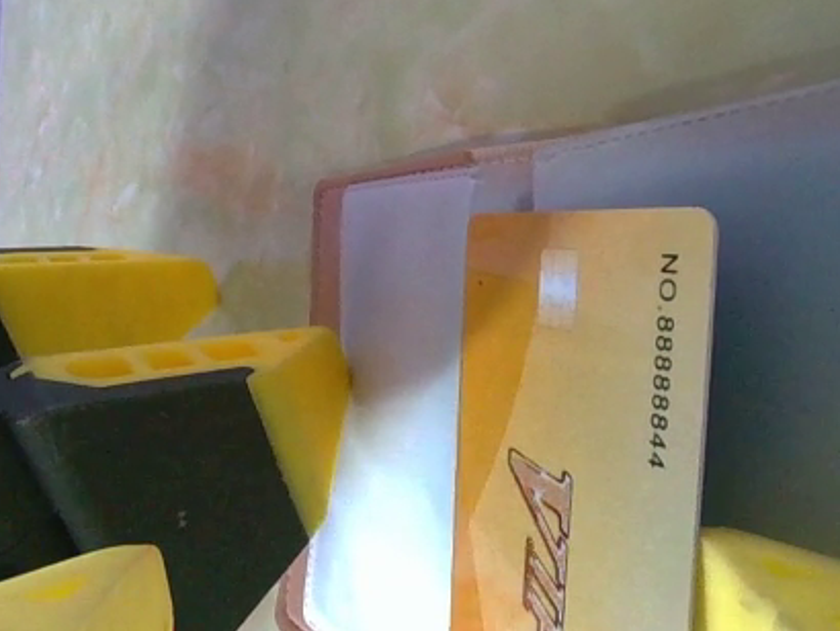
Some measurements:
Operator: How much left-right adjustment before the fingers are lined up with the gold credit card @ (576, 468) (centimetres)? Number only. Use signs: + is right.
Robot: 2
Operator: In the wrist camera image, what side-to-side and up-down translation aligns the tool tip with the pinkish-tan card holder @ (832, 324) (centimetres)? Number only. Positive means right and down.
Robot: [5, -3]
